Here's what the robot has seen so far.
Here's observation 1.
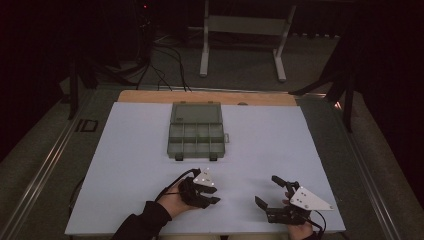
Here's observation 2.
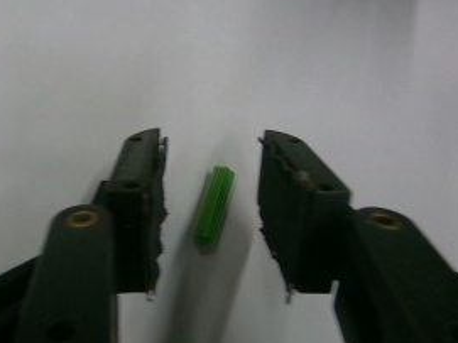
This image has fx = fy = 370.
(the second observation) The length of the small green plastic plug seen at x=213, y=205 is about 1 inch.
